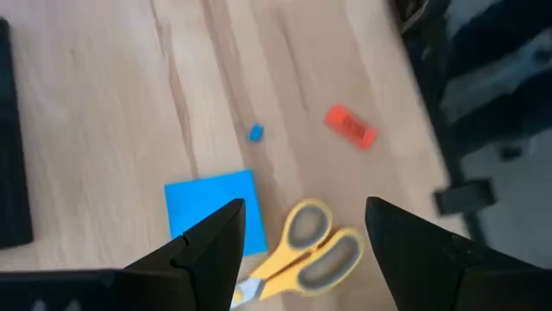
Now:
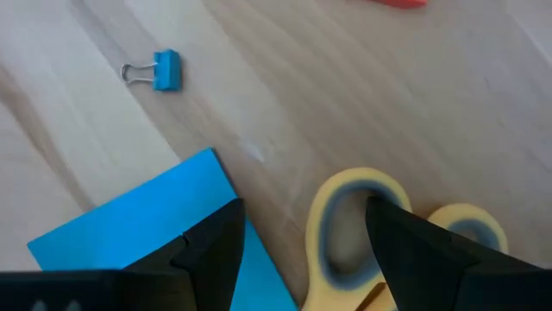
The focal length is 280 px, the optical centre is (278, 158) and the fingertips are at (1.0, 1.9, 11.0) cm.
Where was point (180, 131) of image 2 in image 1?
[250, 158]
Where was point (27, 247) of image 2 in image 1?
[163, 186]
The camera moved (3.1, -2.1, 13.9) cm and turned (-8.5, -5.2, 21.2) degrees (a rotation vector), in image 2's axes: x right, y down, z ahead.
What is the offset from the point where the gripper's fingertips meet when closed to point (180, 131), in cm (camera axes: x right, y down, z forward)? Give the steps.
Same point in image 1: (250, 158)
Lens distortion: small
Corrected for the turn = (250, 158) rotated by (8.5, 5.2, -21.2) degrees = (269, 123)
Disparity in x = 269 - 180 = 89 px
Pixels from centre = 269 - 278 = -9 px
Depth = (focal length × move right - pixels from centre × move ahead) / disparity = (280 × 3.1 - (-9) × 13.9) / 89 = (868 - (-125.1)) / 89 = 993.1 / 89 = 11.2 cm
Right of the camera = (x - centre x) × depth / focal length = (180 - 278) × 11.2 / 280 = -3.9 cm
Down from the camera = (y - centre y) × depth / focal length = (131 - 158) × 11.2 / 280 = -1.1 cm
From the fingertips = (right, down, depth) - fingertips = (-3.9, -1.1, 11.2) - (1.0, 1.9, 11.0) = (-4.9, -3.0, 0.2) cm
If I closed now, would that point be between the fingertips? no
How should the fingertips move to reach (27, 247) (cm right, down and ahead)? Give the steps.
Same point in image 1: (163, 186)
Lens distortion: small
Corrected for the turn = (163, 186) rotated by (8.5, 5.2, -21.2) degrees = (202, 178)
Disparity in x = 202 - 27 = 175 px
Pixels from centre = 202 - 278 = -76 px
Depth = (focal length × move right - pixels from centre × move ahead) / disparity = (280 × 3.1 - (-76) × 13.9) / 175 = (868 - (-1056.4)) / 175 = 1924.4 / 175 = 11.0 cm
Right of the camera = (x - centre x) × depth / focal length = (27 - 278) × 11.0 / 280 = -9.9 cm
Down from the camera = (y - centre y) × depth / focal length = (247 - 158) × 11.0 / 280 = 3.5 cm
From the fingertips = (right, down, depth) - fingertips = (-9.9, 3.5, 11.0) - (1.0, 1.9, 11.0) = (-10.9, 1.6, 0.0) cm
If I closed now, would that point be between the fingertips? no
